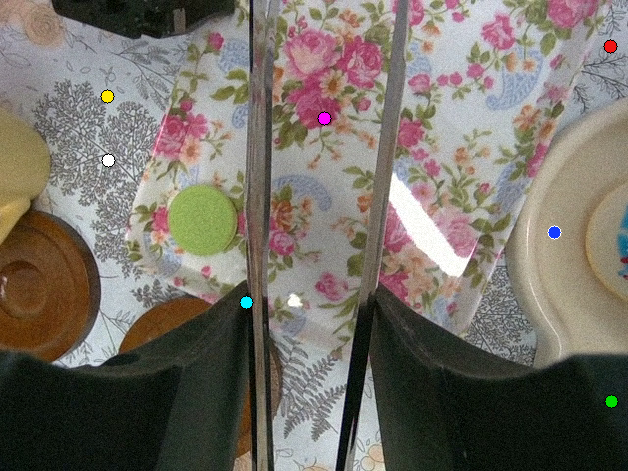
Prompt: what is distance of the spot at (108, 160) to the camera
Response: ~25.7 centimeters

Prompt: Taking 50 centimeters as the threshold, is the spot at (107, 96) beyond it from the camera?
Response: nope

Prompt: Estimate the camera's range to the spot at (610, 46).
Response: ~21.6 centimeters

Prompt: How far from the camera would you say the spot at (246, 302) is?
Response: ~12.4 centimeters

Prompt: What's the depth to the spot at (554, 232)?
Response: ~22.0 centimeters

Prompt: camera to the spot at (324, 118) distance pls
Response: ~23.4 centimeters

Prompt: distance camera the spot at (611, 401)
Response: ~3.2 centimeters

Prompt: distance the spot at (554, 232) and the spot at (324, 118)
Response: ~15.0 centimeters

